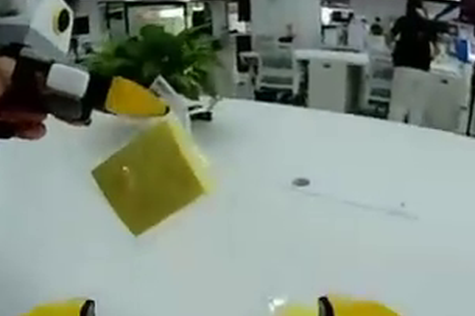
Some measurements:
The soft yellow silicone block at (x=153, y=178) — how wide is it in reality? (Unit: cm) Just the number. 8.6
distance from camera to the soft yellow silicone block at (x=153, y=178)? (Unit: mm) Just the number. 264
